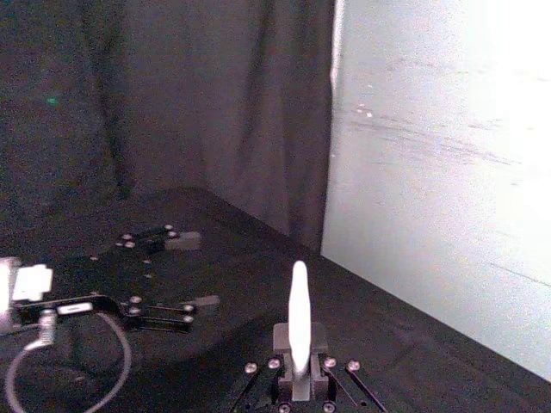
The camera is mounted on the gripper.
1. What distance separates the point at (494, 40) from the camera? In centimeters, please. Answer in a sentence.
Measured from the camera, the point at (494, 40) is 55.2 centimeters away.
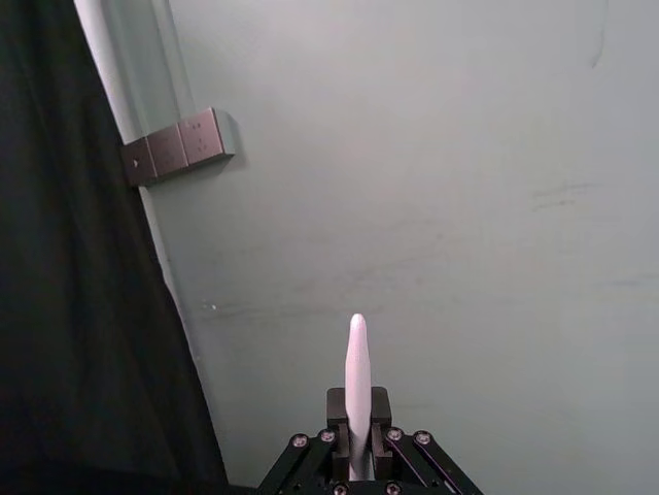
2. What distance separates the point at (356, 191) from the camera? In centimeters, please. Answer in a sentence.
Measured from the camera, the point at (356, 191) is 71.3 centimeters away.
